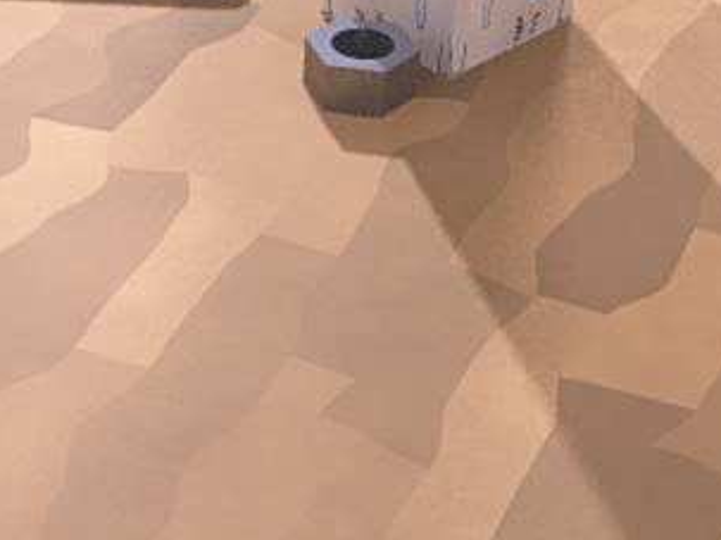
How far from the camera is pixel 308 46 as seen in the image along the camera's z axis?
1046 mm

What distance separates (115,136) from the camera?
1.018 metres

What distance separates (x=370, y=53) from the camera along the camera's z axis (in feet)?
3.483

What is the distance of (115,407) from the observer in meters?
0.882
